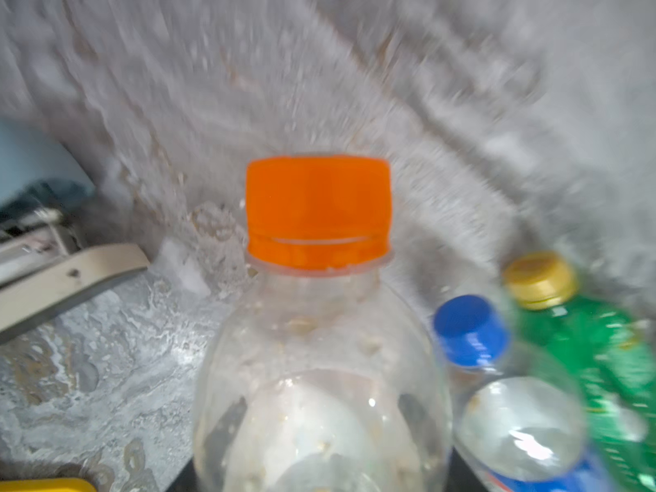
In an unmirrored copy of the camera image, which side of the green bottle at (648, 443) would the blue-labelled bottle at (520, 424) appear on: left or right?
Answer: left
Wiping the photo from its left edge toward its right edge, which gets reached sooner, the blue-labelled bottle at (520, 424) or the green bottle at (648, 443)?
Answer: the blue-labelled bottle
